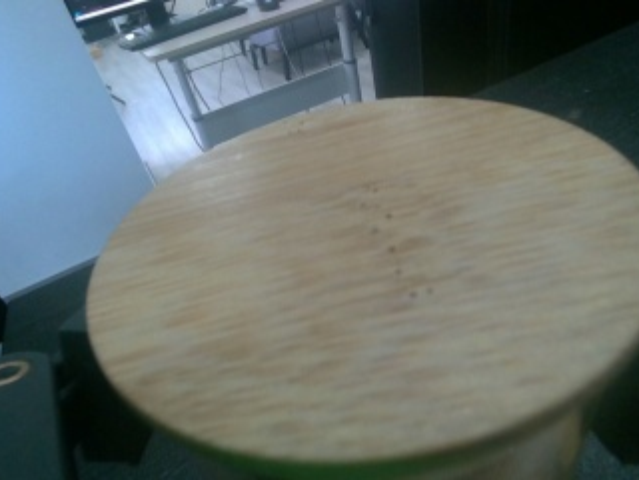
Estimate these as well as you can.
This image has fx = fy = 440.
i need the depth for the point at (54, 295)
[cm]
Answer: 19.9 cm, roughly.
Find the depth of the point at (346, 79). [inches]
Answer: I'd estimate 80.1 in.
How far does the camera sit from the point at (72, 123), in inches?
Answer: Close to 56.6 in.
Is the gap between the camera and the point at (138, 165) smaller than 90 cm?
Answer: Nope.
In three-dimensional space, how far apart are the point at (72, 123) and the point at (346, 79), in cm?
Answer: Roughly 117.9 cm.
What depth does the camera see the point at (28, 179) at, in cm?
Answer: Depth: 143.7 cm.
